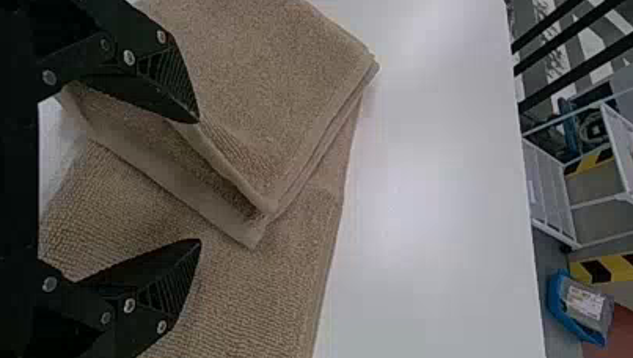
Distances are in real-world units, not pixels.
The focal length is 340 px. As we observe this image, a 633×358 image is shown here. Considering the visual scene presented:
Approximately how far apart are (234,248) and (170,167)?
6.2 centimetres

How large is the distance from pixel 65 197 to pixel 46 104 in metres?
0.064

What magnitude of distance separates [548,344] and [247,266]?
180.7cm

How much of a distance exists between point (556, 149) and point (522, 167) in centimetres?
222.0

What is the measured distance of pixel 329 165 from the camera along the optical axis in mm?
264

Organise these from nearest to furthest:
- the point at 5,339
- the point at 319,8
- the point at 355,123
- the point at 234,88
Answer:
the point at 5,339, the point at 234,88, the point at 355,123, the point at 319,8

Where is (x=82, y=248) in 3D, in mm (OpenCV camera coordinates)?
(-117, 35, 172)

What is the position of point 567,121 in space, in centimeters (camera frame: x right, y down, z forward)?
(162.4, -37.1, 215.0)

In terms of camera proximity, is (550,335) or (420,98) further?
(550,335)

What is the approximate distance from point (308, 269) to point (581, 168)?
90.65 inches

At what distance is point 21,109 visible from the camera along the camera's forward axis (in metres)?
0.099

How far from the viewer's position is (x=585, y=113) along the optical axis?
2107 millimetres

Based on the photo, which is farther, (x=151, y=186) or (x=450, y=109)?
(x=450, y=109)

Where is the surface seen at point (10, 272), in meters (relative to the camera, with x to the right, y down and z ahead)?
(-0.085, 0.026, 0.096)

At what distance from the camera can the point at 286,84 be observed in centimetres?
26.9

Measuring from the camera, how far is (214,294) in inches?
7.64

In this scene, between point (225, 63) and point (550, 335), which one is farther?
point (550, 335)

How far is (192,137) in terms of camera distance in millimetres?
203

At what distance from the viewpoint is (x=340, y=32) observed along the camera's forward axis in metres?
0.303

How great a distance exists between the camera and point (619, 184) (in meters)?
1.715

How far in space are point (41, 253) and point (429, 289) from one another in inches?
9.87

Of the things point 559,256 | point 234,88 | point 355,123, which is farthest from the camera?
point 559,256

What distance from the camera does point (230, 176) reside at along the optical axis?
0.209m
